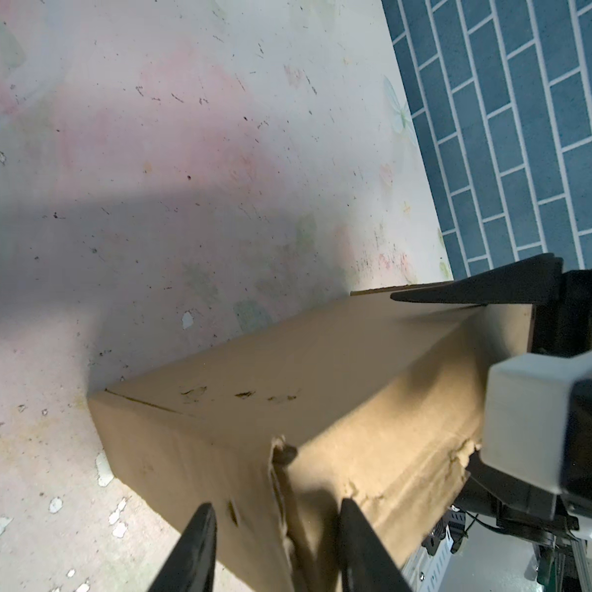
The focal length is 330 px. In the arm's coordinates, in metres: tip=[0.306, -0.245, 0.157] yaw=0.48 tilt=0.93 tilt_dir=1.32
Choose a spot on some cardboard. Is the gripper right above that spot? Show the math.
Cardboard: pixel (192, 455)
Going straight down, the gripper lands at: (270, 516)
Offset right in the picture ≈ -0.009 m
Offset up in the picture ≈ 0.013 m
Picture right, in the arm's axes = (cos(yaw), sin(yaw)) = (cos(0.48), sin(0.48)) = (0.887, 0.462)
Picture up, in the arm's axes = (-sin(yaw), cos(yaw)) = (-0.462, 0.887)
Move = offset right · picture right + offset up · picture up = -0.009 · (0.887, 0.462) + 0.013 · (-0.462, 0.887) = (-0.014, 0.007) m
New position = tip + move = (0.306, -0.245) + (-0.014, 0.007) = (0.292, -0.238) m
Distance to move = √((-0.014)² + 0.007²) = 0.016 m
Lined up (within 0.02 m)? 0.016 < 0.02, so yes
